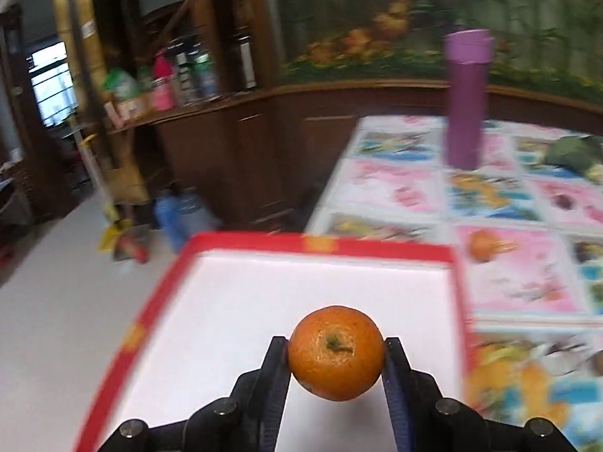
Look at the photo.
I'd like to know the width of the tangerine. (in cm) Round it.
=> 3cm
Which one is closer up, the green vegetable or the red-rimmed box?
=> the red-rimmed box
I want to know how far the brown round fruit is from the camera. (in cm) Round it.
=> 19cm
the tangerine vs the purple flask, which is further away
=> the purple flask
